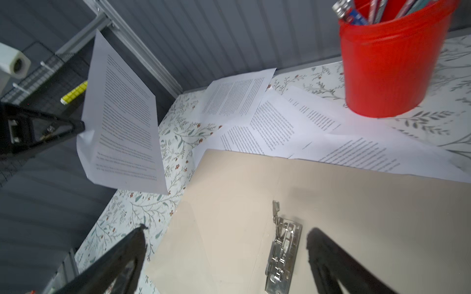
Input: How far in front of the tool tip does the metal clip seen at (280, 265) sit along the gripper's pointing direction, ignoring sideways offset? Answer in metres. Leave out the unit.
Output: 0.078
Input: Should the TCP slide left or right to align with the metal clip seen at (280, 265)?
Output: right
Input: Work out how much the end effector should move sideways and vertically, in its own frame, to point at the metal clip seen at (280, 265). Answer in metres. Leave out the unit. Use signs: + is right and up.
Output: [0.080, -0.171]
